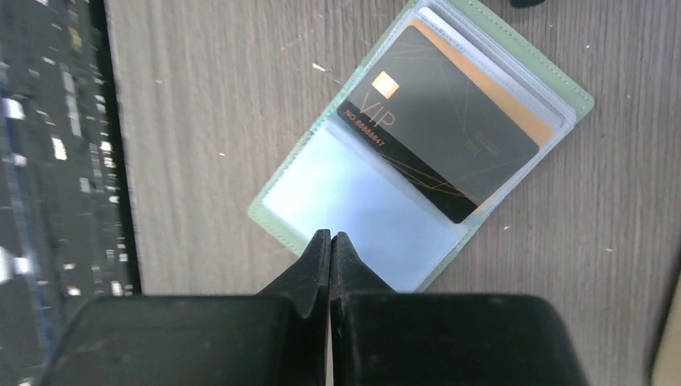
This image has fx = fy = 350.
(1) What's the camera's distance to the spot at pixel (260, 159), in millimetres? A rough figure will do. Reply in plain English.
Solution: Somewhere near 194 millimeters.
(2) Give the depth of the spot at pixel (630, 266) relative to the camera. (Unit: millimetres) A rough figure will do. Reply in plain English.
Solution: The depth is 186 millimeters.
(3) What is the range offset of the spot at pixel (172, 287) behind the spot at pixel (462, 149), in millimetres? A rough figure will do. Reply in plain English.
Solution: 39 millimeters farther.
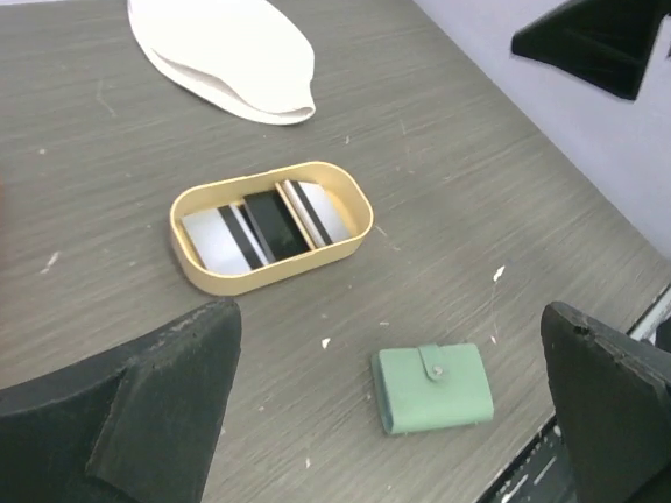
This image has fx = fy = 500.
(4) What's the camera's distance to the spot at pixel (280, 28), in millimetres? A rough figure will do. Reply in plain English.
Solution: Somewhere near 658 millimeters.
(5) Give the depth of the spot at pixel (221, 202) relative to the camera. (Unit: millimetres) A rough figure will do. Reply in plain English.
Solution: The depth is 499 millimeters.
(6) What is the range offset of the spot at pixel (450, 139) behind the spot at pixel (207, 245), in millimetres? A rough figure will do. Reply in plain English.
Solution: 190 millimeters farther.
